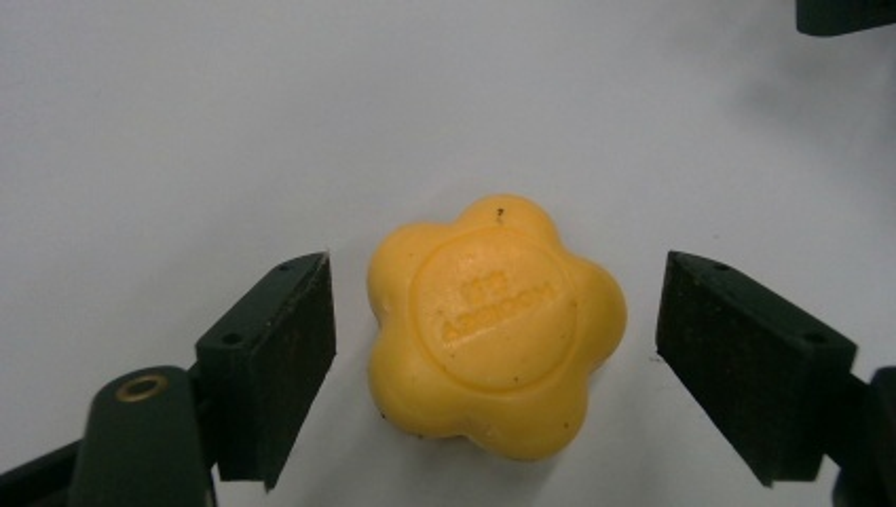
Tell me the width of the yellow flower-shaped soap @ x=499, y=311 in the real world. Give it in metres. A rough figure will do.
0.06

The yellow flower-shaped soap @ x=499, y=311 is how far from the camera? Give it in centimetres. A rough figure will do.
10

